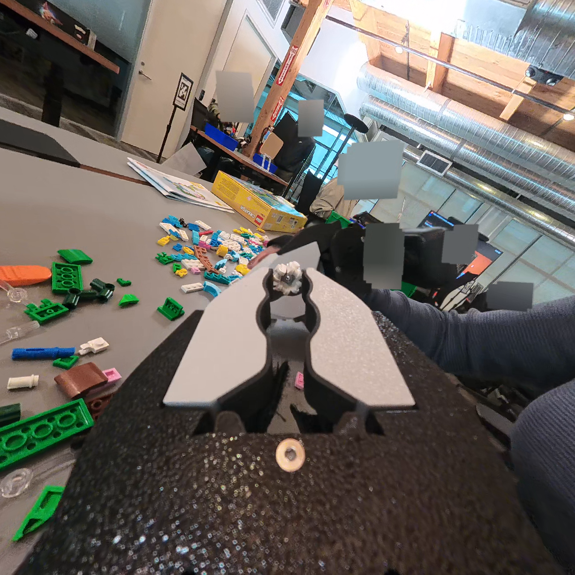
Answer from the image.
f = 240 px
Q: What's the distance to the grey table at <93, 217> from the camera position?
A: ~26.1cm
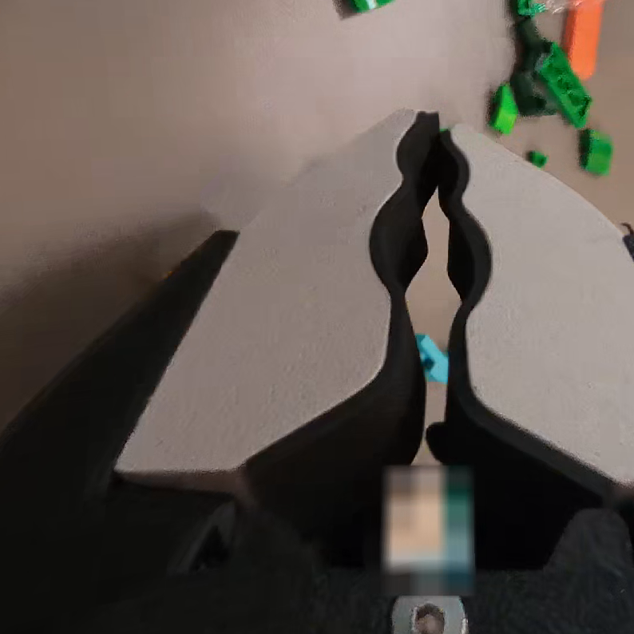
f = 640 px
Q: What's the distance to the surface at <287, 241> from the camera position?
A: ~9.5cm
